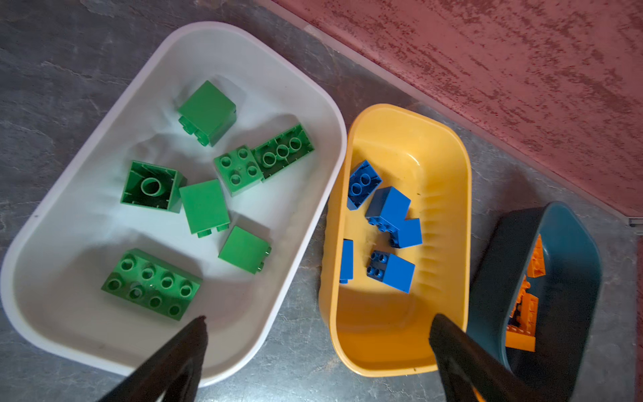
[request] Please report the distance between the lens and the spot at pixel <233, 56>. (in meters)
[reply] It's about 0.205m away.
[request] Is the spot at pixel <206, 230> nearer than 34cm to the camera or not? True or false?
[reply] true
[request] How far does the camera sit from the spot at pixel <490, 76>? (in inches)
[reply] Roughly 12.0in from the viewpoint.
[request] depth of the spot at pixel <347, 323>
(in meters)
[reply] Maybe 0.263m.
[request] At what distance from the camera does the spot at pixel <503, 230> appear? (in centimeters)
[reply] It's roughly 34.9cm from the lens.
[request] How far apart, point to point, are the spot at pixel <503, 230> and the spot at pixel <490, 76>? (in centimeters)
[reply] Roughly 21.2cm.
